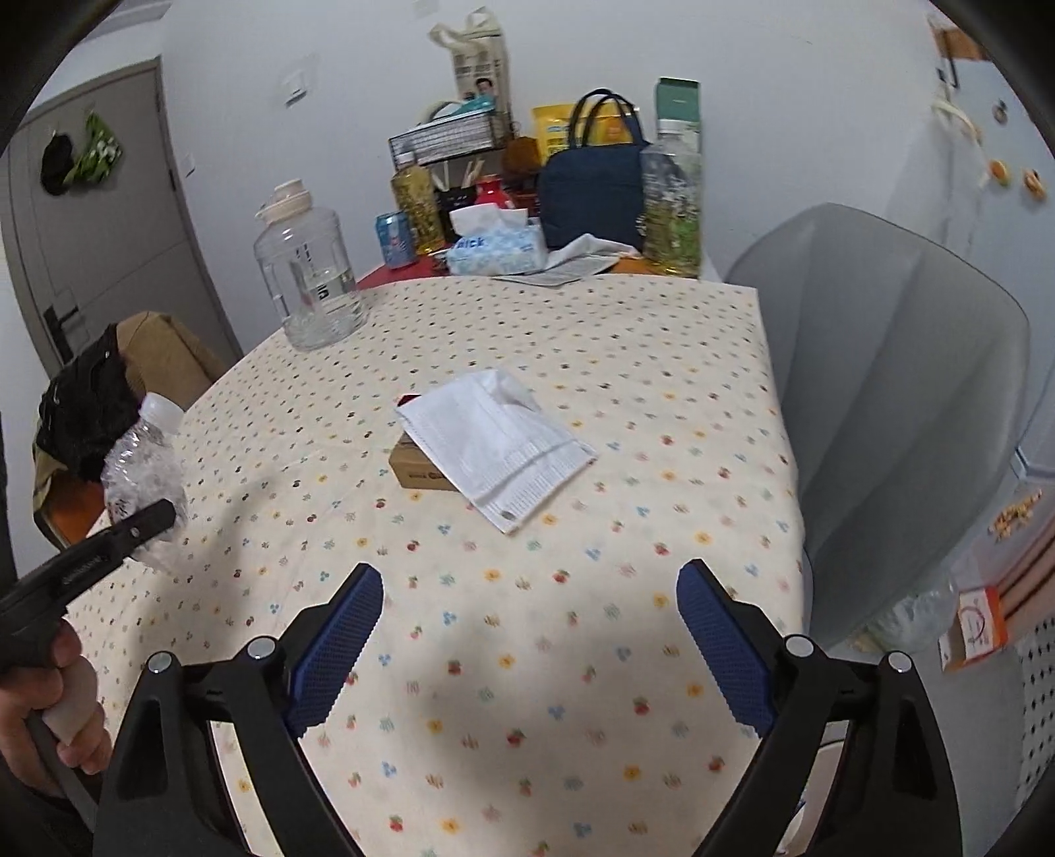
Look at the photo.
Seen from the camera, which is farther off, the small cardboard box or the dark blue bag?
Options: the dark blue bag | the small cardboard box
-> the dark blue bag
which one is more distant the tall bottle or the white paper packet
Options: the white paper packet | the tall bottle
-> the tall bottle
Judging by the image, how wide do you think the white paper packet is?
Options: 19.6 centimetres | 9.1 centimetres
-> 9.1 centimetres
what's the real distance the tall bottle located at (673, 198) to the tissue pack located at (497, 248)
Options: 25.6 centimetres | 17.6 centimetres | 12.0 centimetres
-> 25.6 centimetres
